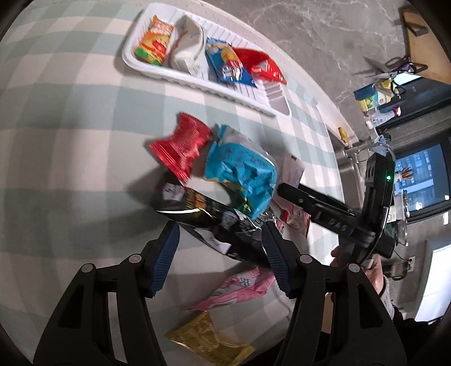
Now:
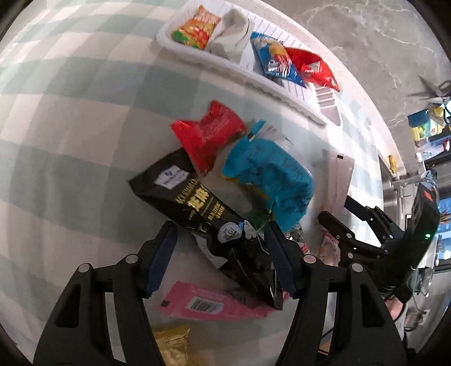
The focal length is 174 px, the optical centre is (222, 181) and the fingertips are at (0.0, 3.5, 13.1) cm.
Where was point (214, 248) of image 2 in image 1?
[219, 237]
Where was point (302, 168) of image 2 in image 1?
[265, 160]
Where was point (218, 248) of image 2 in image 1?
[221, 237]
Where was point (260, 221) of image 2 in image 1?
[242, 207]
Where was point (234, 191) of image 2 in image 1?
[214, 188]
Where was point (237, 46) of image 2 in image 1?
[196, 59]
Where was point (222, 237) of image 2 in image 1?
[225, 224]
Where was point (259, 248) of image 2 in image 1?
[252, 226]
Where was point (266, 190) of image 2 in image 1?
[241, 183]
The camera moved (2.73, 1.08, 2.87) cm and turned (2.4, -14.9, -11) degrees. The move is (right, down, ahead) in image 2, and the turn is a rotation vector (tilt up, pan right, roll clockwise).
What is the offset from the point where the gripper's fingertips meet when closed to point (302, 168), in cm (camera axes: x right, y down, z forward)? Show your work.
In image 1: (265, 160)
Lens distortion: too large to triangulate
Estimated depth ≈ 14.0 cm
Right of the camera ≈ 6.9 cm
Down from the camera ≈ -1.1 cm
From the fingertips = (right, down, depth) − fingertips = (6.9, -1.1, 14.0) − (0.0, 3.5, 13.1) = (6.9, -4.6, 0.9) cm
Between the fingers? no
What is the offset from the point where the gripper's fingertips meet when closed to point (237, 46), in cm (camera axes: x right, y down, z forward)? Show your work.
In image 1: (196, 59)
Lens distortion: too large to triangulate
Estimated depth ≈ 16.4 cm
Right of the camera ≈ 1.8 cm
Down from the camera ≈ -16.4 cm
From the fingertips = (right, down, depth) − fingertips = (1.8, -16.4, 16.4) − (0.0, 3.5, 13.1) = (1.8, -19.9, 3.3) cm
Between the fingers? no
